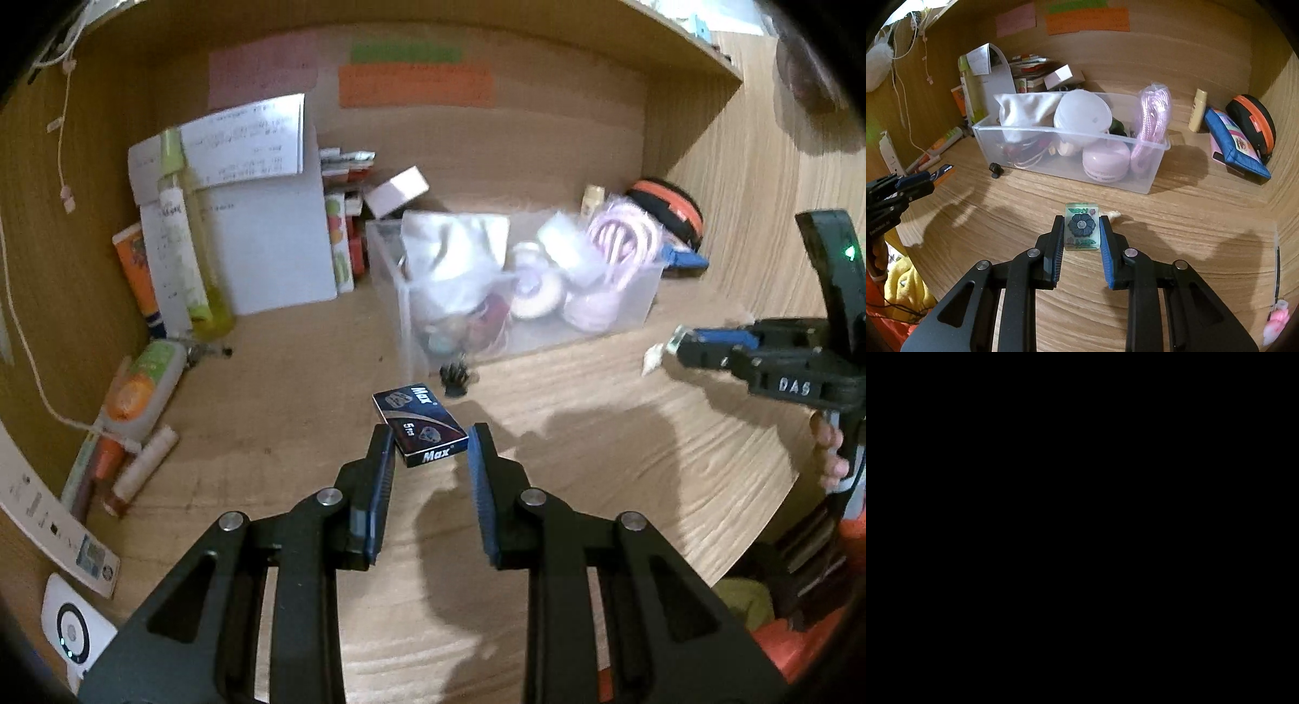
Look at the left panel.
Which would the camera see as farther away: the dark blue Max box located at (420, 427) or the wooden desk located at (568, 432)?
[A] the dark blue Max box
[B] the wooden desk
[B]

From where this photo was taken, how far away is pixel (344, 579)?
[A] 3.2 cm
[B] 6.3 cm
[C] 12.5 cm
[C]

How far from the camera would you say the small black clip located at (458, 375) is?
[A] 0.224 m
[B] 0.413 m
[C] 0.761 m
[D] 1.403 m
[A]

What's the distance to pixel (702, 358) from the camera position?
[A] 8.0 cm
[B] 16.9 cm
[B]

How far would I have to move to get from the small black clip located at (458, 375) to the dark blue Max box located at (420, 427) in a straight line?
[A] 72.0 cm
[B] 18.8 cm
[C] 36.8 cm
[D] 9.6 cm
[D]

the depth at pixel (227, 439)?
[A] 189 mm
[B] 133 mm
[A]

